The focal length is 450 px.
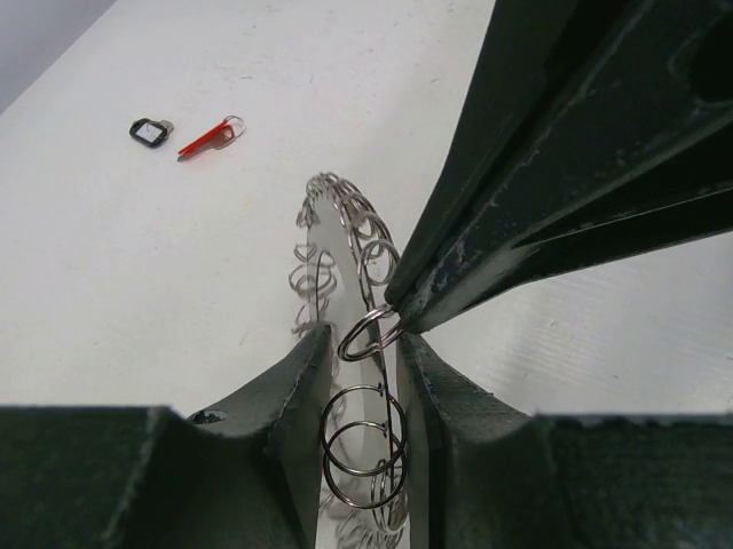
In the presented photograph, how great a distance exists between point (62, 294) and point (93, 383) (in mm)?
88

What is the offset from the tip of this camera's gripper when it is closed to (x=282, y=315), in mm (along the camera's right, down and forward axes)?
(-52, 4, 125)

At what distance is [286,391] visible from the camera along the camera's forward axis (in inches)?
3.47

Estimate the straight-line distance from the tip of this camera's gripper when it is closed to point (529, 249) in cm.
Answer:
7.0

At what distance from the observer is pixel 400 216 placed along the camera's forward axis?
0.949 ft

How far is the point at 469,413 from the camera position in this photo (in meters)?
0.077

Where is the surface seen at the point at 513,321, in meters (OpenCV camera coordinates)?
(0.078, 0.023, 0.238)

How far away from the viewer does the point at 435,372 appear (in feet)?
0.330

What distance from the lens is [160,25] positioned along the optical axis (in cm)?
49.3

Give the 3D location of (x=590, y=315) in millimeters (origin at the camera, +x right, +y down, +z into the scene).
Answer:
(115, 19, 230)

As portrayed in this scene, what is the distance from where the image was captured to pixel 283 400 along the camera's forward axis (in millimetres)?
83

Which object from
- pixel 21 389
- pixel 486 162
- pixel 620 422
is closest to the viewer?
pixel 620 422

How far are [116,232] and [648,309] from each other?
36.3 cm

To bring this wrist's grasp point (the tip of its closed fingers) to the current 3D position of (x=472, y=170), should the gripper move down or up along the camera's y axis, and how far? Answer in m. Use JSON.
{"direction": "up", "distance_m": 0.037}

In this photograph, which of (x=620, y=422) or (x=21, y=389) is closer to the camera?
(x=620, y=422)

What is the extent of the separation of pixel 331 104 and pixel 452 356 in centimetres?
23.0

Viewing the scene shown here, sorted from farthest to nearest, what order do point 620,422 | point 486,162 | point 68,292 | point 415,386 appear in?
point 68,292 → point 415,386 → point 486,162 → point 620,422

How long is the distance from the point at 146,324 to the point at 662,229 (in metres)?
0.294

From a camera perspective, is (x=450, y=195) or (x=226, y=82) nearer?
(x=450, y=195)

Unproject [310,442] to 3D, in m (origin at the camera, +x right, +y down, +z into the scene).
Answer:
(-0.012, 0.034, 0.092)

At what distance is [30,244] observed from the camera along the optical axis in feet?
1.199

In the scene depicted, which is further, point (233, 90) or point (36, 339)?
point (233, 90)

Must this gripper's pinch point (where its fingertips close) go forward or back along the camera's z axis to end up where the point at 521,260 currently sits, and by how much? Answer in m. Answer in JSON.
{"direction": "back", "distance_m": 0.050}

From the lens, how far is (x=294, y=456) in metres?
0.074

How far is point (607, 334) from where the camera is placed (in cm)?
22.3

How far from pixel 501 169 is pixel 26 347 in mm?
359

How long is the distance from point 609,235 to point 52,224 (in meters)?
0.420
